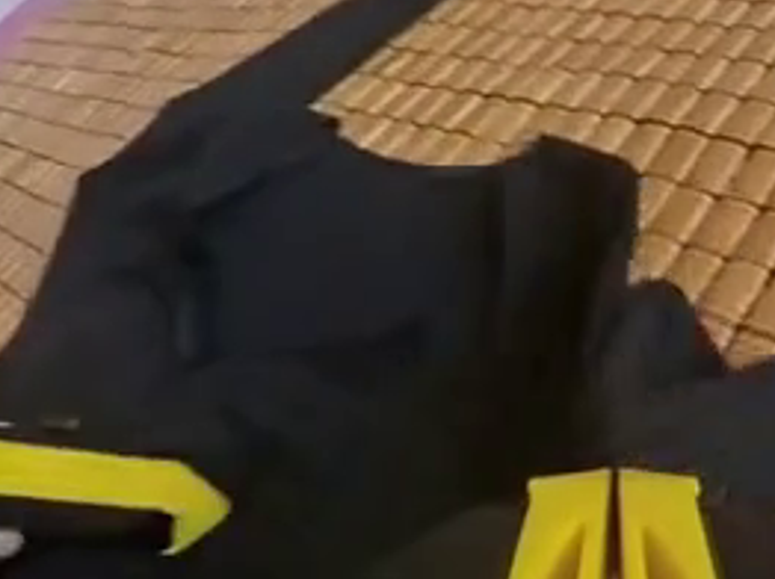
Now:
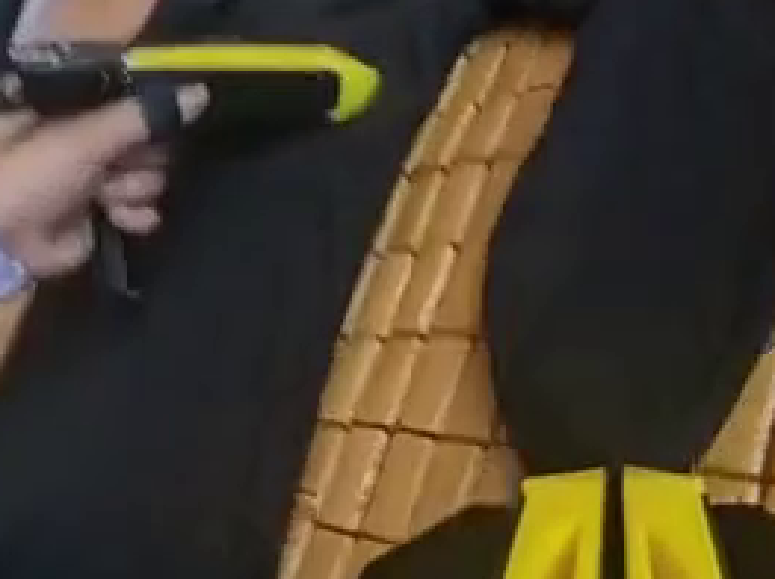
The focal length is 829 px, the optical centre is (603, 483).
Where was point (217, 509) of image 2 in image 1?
out of view
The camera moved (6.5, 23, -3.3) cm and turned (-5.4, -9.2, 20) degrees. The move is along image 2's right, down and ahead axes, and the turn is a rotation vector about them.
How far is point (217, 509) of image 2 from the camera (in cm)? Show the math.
Match in image 1: out of view, so can't triangulate
Depth by eye ≈ 34.0 cm
